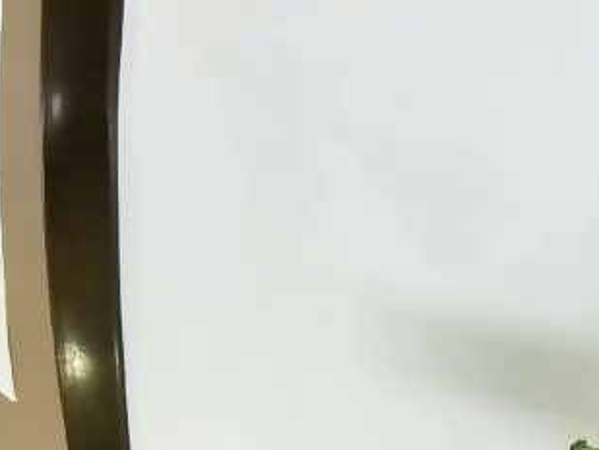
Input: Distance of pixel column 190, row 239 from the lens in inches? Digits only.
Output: 11.1
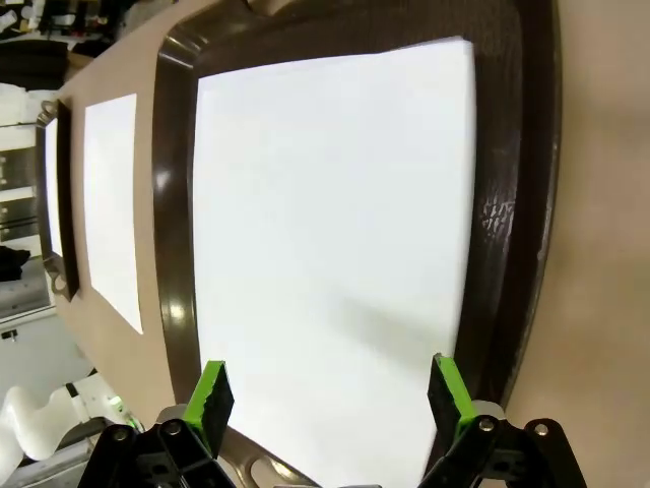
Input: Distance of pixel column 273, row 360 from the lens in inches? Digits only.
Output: 10.4
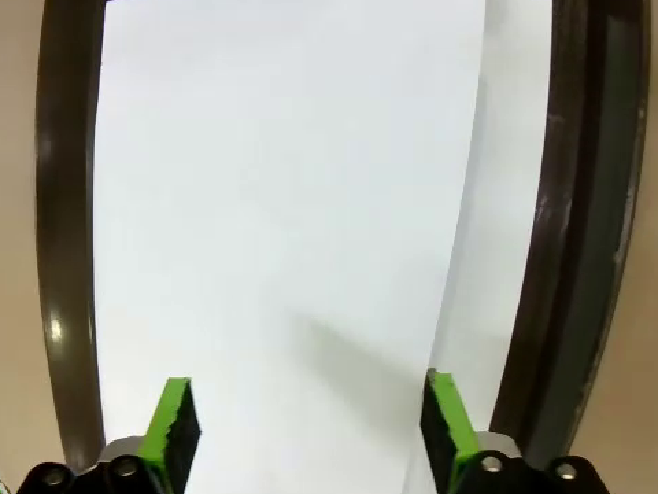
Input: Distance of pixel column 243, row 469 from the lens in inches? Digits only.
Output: 9.6
